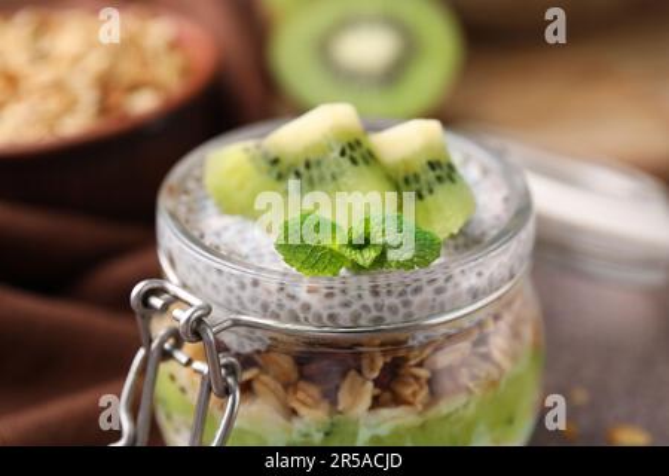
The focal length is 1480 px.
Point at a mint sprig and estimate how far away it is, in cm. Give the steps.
Pixel: (356, 244)
Opposite edges: (275, 244), (440, 246)
Span in pixels = √((440 - 275)² + (246 - 244)²) = 165 px
Physical span ≈ 3.4 cm
Depth = focal length · physical span / span in pixels = 1480 · 3.4 / 165 = 30.5 cm
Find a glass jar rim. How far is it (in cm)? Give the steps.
Pixel: (339, 281)
Opposite edges: (158, 213), (532, 213)
Span in pixels = 532 - 158 = 374 px
Physical span ≈ 8.4 cm
Depth = focal length · physical span / span in pixels = 1480 · 8.4 / 374 = 33.2 cm
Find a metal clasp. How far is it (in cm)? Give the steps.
Pixel: (171, 348)
Opposite edges: (167, 281), (189, 444)
Span in pixels = √((189 - 167)² + (444 - 281)²) = 164 px
Physical span ≈ 3.5 cm
Depth = focal length · physical span / span in pixels = 1480 · 3.5 / 164 = 31.6 cm
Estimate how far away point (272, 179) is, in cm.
32.9
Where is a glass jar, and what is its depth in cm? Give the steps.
Pixel: (360, 327)
Opposite edges: (152, 325), (541, 333)
Span in pixels = √((541 - 152)² + (333 - 325)²) = 389 px
Physical span ≈ 8.4 cm
Depth = focal length · physical span / span in pixels = 1480 · 8.4 / 389 = 32.0 cm
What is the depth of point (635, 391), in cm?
38.8
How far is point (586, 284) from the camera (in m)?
0.433
